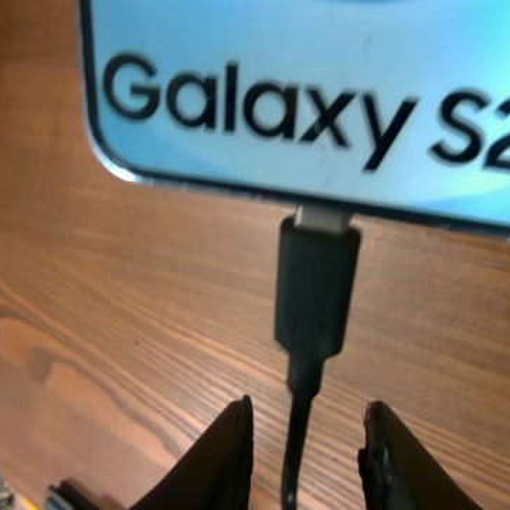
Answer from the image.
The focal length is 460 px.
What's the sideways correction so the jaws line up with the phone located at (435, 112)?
0.015m to the right
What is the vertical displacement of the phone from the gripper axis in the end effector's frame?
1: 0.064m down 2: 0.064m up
2: 0.064m up
